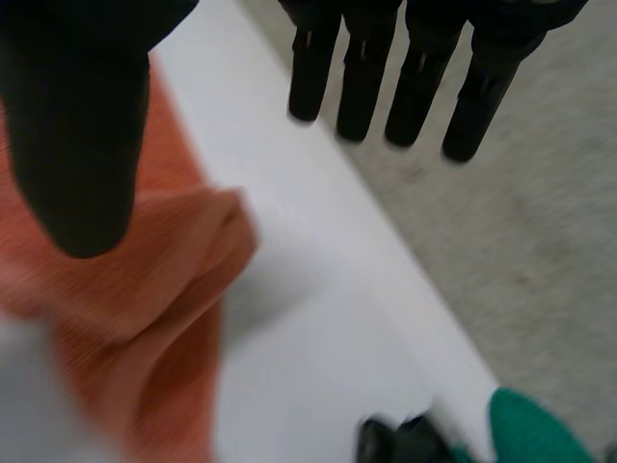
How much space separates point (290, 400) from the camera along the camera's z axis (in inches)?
9.76

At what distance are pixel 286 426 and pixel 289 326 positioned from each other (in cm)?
7.2

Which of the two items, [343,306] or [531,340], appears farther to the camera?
[531,340]

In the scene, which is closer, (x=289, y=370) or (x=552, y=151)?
(x=289, y=370)

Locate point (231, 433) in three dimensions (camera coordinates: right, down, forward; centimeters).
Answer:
(-4.1, 11.5, 21.1)

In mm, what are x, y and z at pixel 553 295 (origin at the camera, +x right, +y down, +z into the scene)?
(316, 86, 479)

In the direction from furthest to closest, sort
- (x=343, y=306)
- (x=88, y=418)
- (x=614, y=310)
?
(x=614, y=310) → (x=343, y=306) → (x=88, y=418)

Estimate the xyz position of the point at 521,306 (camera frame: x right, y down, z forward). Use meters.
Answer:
(0.285, 0.103, 0.497)

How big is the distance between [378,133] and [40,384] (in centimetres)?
48.4

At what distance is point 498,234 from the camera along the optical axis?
1.621 ft

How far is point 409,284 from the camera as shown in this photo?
18.42 inches

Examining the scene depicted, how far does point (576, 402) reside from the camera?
0.490 meters

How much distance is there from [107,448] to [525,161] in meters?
0.506

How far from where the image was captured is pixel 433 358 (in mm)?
409

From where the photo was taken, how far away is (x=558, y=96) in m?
0.446

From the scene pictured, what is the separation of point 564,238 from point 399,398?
1.003ft

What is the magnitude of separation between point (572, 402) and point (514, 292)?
0.161 m

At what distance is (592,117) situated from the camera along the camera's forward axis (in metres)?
0.433

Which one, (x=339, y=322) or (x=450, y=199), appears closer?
(x=339, y=322)

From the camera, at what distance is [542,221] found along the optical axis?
471 mm

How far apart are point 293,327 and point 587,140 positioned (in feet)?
1.345

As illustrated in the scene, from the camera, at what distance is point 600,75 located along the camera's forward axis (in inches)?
16.71

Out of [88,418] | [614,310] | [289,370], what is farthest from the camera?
[614,310]
